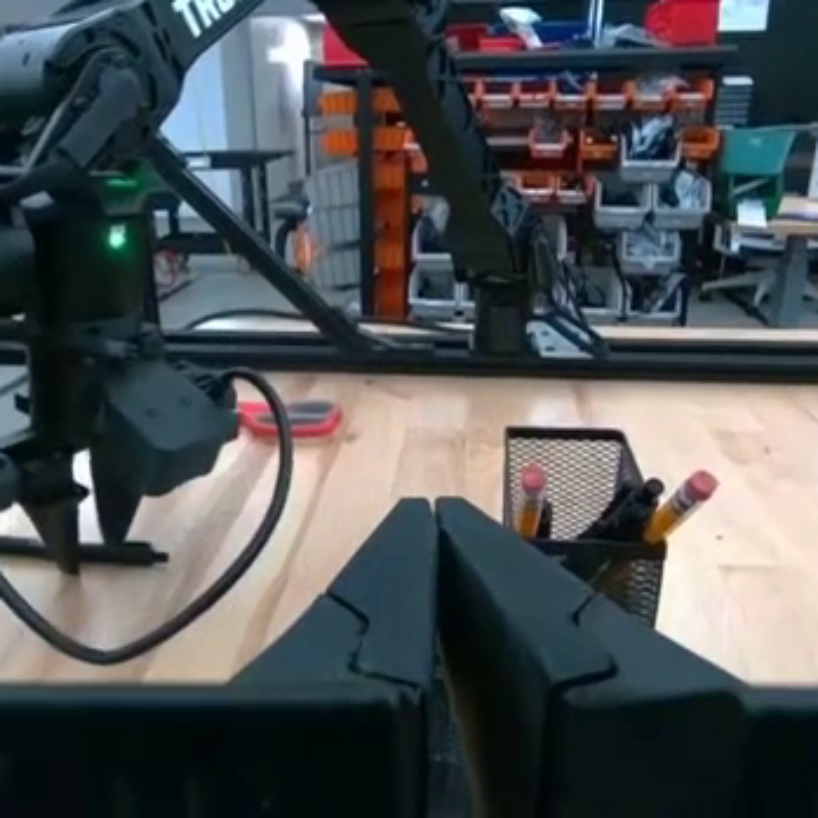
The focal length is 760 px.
fingers to the organizer at <574, 480> forward along the gripper's pointing direction: 21.0 cm
TCP lateral offset to the organizer at <574, 480>: right: 8.8 cm
